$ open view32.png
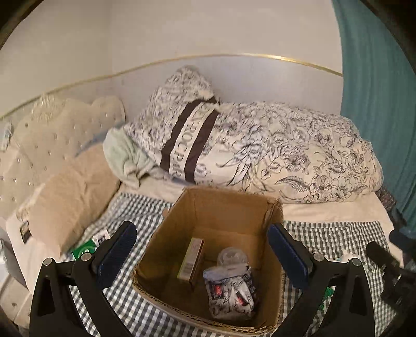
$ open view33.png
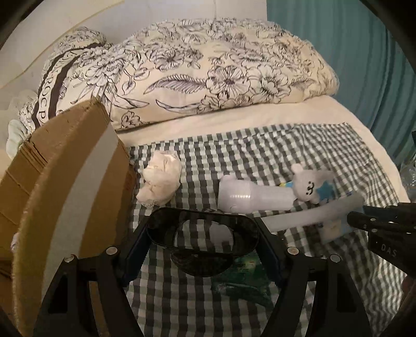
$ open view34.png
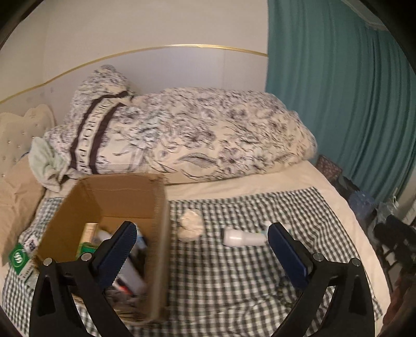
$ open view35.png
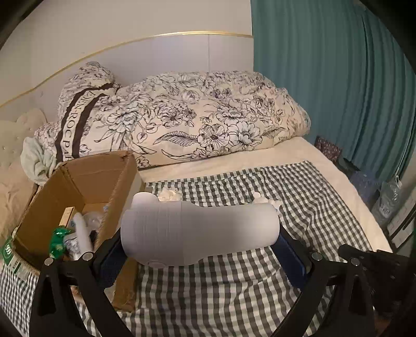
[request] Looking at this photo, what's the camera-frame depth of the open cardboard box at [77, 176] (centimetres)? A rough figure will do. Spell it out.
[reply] thirty-two centimetres
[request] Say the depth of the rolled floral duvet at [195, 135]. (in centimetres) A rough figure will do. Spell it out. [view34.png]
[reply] fifty-two centimetres
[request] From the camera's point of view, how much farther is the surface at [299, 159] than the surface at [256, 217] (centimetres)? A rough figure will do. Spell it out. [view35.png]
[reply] forty centimetres
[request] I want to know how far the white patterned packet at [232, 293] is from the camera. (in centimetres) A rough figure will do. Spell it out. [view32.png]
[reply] twenty-one centimetres
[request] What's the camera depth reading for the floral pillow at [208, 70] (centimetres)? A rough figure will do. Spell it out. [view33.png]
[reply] thirty centimetres
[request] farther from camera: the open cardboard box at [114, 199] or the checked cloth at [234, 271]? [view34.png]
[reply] the open cardboard box
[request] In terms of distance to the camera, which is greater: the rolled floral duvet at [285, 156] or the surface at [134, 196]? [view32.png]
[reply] the surface at [134, 196]
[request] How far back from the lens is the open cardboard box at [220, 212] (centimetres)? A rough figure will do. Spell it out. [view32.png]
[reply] forty centimetres
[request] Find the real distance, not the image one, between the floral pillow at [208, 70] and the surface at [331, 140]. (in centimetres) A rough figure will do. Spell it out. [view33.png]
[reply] thirty-one centimetres
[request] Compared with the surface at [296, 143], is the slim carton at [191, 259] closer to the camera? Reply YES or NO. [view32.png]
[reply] YES
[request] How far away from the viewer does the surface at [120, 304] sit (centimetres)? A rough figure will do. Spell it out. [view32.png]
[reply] twenty-five centimetres
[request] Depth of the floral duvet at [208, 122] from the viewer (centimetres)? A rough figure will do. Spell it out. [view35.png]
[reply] fifty centimetres
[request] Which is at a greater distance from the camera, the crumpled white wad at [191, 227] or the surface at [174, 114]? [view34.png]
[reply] the surface at [174, 114]
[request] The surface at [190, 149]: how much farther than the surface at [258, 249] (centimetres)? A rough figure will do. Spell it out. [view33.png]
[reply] twenty centimetres
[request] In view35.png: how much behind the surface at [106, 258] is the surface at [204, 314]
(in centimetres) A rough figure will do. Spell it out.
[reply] twelve centimetres
